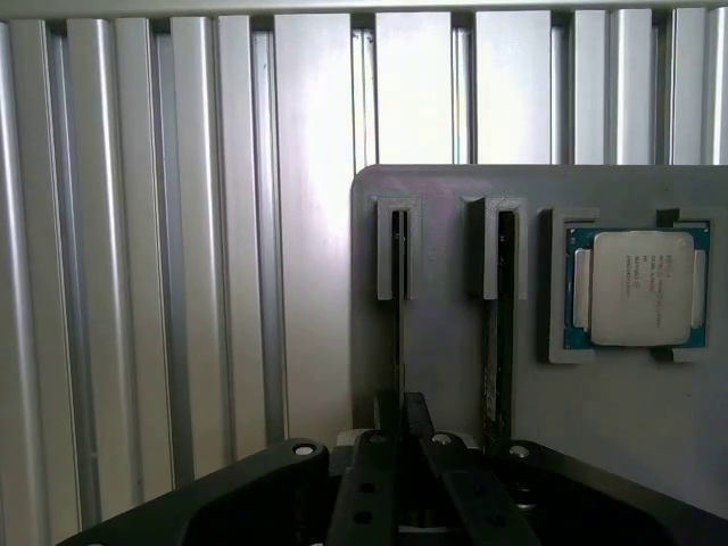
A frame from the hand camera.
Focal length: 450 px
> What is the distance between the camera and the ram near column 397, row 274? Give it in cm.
15.2 centimeters
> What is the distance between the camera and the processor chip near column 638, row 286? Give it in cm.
16.1 centimeters
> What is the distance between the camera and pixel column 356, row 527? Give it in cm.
7.2 centimeters
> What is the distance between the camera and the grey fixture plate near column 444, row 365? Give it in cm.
17.4 centimeters
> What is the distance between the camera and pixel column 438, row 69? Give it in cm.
17.6 centimeters
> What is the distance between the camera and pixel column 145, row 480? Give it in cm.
18.3 centimeters
